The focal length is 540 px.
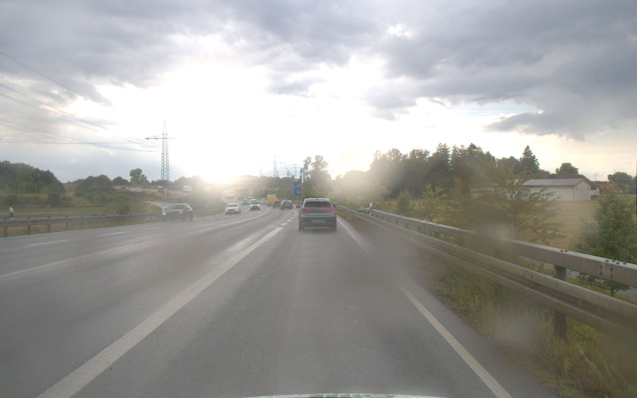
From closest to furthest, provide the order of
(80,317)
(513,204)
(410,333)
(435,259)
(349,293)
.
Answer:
(410,333)
(80,317)
(349,293)
(435,259)
(513,204)

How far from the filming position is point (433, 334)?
19.3ft

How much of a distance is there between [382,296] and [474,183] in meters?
26.8

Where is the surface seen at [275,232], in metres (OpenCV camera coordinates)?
(-2.20, 1.58, 24.31)

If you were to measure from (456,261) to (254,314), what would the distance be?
3.77 metres

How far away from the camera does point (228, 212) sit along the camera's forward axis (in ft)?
247

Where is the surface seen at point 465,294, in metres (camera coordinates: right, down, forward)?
(2.21, 1.46, 8.37)

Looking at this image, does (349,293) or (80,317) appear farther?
(349,293)

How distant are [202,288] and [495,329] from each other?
15.9 ft

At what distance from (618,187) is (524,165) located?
1000 centimetres

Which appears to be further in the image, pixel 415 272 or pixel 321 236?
pixel 321 236

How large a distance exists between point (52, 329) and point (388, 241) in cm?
1341

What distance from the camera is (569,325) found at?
590 cm

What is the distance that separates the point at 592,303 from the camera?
15.9 feet

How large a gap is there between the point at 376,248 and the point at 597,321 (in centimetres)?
1168

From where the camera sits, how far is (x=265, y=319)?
671 cm

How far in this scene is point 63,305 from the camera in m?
7.63

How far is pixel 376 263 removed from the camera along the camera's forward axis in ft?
41.0

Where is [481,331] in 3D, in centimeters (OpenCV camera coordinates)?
(181, 148, 614)

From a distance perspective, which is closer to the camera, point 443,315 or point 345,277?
point 443,315

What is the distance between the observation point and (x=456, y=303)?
7959 mm

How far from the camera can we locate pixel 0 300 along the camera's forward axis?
25.5 feet

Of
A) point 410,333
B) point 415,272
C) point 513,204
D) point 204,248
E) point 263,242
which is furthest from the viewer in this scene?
point 513,204
